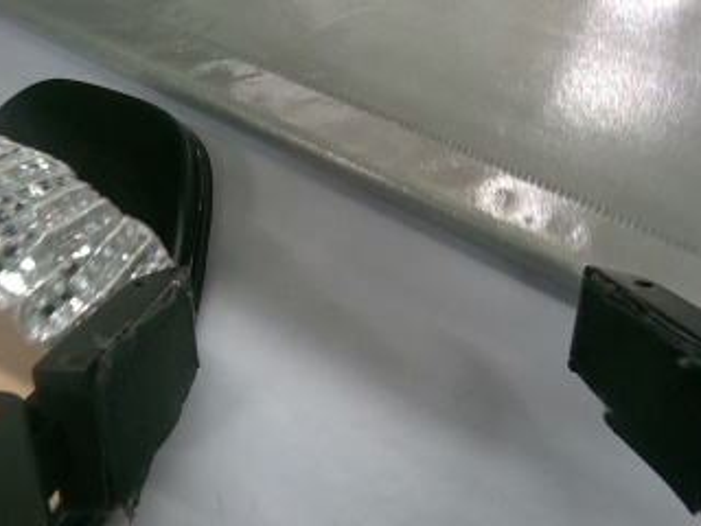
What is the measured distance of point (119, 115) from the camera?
141 mm

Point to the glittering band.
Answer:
(9, 248)

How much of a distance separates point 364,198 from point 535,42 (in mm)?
96

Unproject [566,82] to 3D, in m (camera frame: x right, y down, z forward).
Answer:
(0.077, -0.065, 0.171)

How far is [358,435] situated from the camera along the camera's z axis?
0.117 meters

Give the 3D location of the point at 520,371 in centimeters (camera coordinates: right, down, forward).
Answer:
(4.4, 2.8, 12.6)

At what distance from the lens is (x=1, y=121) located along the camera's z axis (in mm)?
143

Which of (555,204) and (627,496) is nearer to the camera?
(627,496)

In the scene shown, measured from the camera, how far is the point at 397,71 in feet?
0.568

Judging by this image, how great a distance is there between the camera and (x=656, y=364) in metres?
0.074

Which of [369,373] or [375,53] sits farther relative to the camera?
[375,53]

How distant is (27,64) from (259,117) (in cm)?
9.6

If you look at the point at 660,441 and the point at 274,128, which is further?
the point at 274,128

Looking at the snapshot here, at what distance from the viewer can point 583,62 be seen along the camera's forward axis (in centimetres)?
17.6

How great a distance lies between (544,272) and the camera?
137 millimetres

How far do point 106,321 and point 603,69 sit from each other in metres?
0.184

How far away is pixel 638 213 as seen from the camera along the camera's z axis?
0.145m

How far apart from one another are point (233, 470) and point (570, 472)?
8.1 centimetres
